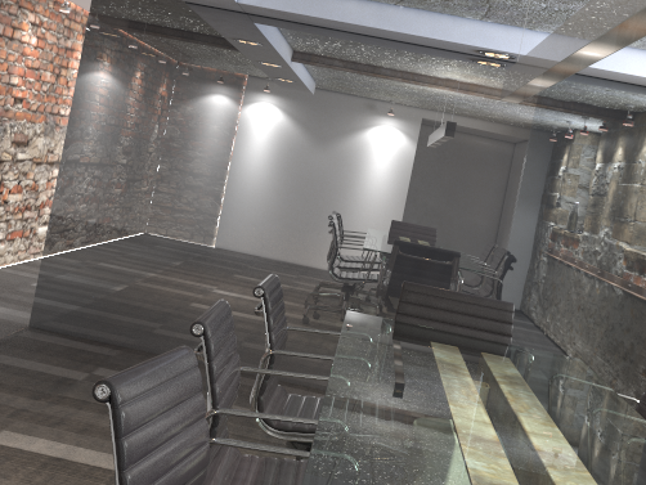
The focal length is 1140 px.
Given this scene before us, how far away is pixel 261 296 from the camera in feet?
11.9

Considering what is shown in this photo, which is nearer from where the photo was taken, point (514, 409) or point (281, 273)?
point (514, 409)

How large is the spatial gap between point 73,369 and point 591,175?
297 centimetres

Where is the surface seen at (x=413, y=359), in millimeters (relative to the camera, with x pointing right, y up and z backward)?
(281, -363, -3606)

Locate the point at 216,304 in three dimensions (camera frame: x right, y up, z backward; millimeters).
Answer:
(-280, -162, -3014)

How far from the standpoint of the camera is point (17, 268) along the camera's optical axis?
6.13 metres

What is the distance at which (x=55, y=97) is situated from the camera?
243 inches

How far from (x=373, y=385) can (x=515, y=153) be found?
360 cm

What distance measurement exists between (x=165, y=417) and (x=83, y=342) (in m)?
4.50

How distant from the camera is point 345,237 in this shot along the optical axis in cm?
647

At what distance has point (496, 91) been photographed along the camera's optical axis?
6.38m

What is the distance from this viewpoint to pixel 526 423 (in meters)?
2.94

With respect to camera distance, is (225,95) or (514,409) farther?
(225,95)

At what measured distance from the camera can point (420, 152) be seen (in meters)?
6.42

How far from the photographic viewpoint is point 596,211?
636cm

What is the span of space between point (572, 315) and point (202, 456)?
14.5 ft

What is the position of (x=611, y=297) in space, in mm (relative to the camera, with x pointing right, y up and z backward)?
(1582, -299, -6386)

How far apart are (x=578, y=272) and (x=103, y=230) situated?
106 inches

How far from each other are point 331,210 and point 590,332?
1571 mm

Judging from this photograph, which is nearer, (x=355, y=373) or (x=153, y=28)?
(x=355, y=373)

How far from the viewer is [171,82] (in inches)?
255
